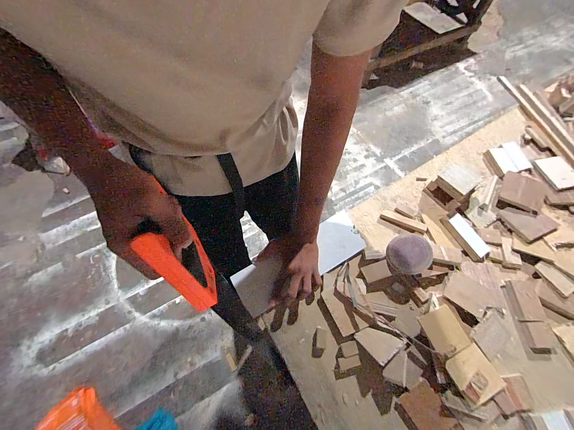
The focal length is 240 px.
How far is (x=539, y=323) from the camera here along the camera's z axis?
1.460ft

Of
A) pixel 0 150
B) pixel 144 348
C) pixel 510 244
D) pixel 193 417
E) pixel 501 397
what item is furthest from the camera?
pixel 0 150

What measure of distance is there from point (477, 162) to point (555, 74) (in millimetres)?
2131

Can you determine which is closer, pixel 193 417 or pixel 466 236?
pixel 466 236

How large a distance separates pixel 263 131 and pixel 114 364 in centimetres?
131.1

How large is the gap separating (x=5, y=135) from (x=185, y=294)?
7.588ft

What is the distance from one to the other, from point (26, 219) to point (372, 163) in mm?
2094

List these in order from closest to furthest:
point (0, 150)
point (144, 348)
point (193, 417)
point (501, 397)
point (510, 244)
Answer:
point (501, 397), point (510, 244), point (193, 417), point (144, 348), point (0, 150)

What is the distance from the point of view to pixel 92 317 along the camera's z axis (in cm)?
117.6

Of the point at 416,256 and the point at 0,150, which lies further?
the point at 0,150

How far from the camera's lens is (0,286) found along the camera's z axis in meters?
1.229

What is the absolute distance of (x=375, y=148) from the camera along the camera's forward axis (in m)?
1.661

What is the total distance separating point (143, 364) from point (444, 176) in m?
1.385

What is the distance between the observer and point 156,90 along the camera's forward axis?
249mm

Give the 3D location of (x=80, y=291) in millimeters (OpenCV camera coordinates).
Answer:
(-1062, 393, 1239)

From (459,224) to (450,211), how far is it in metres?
0.034

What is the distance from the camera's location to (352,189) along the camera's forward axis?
1533 mm

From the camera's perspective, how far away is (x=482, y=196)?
0.556 metres

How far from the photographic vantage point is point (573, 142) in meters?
0.585

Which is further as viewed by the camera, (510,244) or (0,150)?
(0,150)

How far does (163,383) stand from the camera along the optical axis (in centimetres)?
106.0

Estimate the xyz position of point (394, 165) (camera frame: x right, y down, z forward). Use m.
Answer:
(0.703, -0.325, 1.571)

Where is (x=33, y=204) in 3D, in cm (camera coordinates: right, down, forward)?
(-148.1, -6.1, 141.2)
